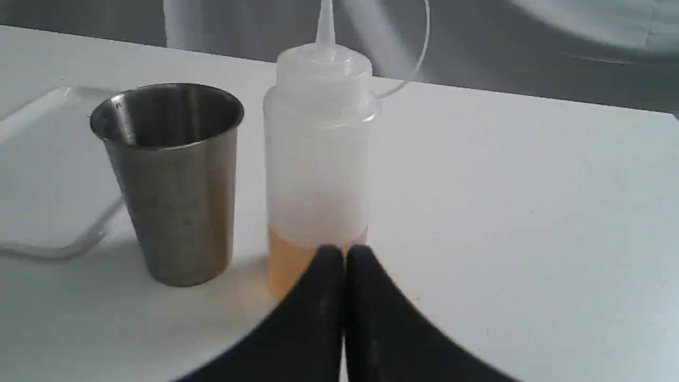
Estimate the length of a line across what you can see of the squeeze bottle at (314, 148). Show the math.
Real size: about 5.9 cm
Opposite edges: (265, 150), (367, 147)
Size in pixels = sqrt((367 - 265)^2 + (150 - 147)^2) = 102 px
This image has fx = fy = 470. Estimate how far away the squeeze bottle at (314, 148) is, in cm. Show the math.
Depth = focal length * real size / size in pixels = 470 * 5.9 / 102 = 27.2 cm
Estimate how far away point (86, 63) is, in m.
0.65
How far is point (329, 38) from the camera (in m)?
0.27
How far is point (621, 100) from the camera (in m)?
0.95
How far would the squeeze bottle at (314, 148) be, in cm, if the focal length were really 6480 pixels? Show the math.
Depth = focal length * real size / size in pixels = 6480 * 5.9 / 102 = 374.8 cm
